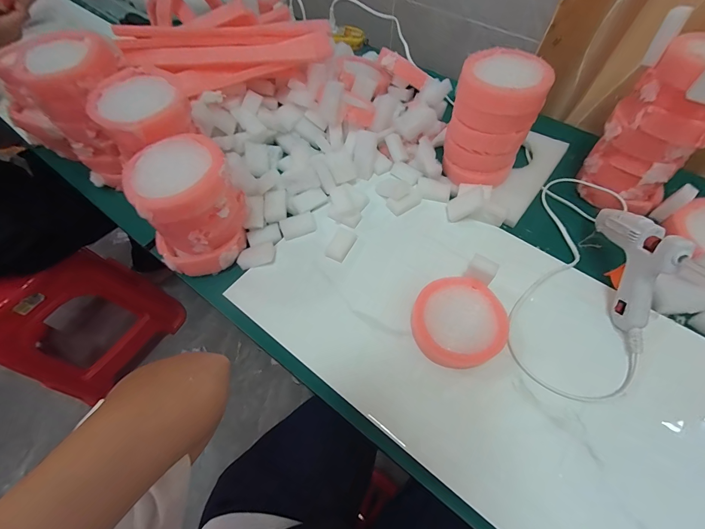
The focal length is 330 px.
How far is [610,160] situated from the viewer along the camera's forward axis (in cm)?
42.9

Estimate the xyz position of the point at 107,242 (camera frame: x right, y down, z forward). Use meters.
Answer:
(-1.004, -0.089, 1.338)

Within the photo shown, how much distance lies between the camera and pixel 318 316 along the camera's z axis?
38.3 centimetres

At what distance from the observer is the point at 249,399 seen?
3.357 feet

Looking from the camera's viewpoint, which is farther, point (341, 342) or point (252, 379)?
point (252, 379)

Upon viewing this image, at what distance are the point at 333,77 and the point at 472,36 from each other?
0.36 metres

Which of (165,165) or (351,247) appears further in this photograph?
(351,247)

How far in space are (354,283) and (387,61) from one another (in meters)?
0.38

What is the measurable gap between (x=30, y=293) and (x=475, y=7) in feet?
3.75

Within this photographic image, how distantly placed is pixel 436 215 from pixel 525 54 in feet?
0.70

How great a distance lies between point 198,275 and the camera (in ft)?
1.36

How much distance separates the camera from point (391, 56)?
0.53 m

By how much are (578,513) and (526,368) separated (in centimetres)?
12.6

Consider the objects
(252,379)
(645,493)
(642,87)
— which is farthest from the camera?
(252,379)

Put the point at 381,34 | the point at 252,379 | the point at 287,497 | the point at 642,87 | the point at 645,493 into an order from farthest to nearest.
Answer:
the point at 252,379
the point at 381,34
the point at 287,497
the point at 642,87
the point at 645,493

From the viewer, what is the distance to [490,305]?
36.0cm

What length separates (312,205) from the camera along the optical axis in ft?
1.49

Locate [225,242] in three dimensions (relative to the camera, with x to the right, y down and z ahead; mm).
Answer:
(-155, -27, 397)

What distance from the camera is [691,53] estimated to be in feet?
1.06

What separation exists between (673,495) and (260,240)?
0.49m

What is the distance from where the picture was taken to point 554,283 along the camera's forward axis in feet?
1.29

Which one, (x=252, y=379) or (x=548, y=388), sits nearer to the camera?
(x=548, y=388)

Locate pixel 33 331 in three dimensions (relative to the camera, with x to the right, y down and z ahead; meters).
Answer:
(-0.786, 0.164, 0.802)
